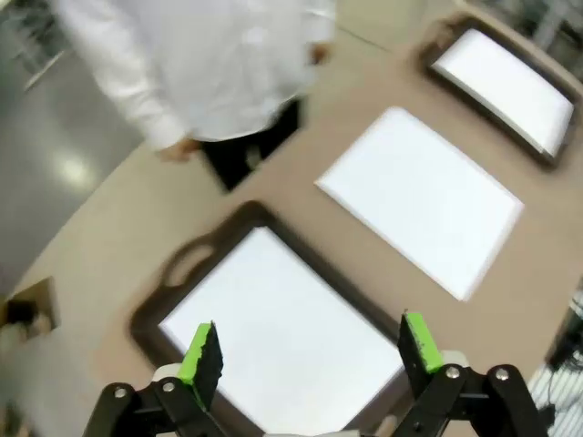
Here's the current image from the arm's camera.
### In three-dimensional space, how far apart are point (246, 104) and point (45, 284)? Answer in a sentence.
The estimated distance from point (45, 284) to point (246, 104) is 5 ft.

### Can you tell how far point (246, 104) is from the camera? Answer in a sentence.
The camera depth at point (246, 104) is 2 ft.

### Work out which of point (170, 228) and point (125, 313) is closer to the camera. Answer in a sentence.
In the comparison between point (170, 228) and point (125, 313), the closer to the camera is point (125, 313).

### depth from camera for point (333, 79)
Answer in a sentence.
The estimated depth of point (333, 79) from the camera is 5 ft.

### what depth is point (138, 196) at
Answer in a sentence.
The range from the camera to point (138, 196) is 5 ft.

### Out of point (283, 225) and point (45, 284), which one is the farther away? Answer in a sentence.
When point (283, 225) and point (45, 284) are compared by camera distance, the farther is point (45, 284).

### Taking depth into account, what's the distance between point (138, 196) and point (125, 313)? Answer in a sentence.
As the crow flies, point (138, 196) to point (125, 313) is 4 ft.

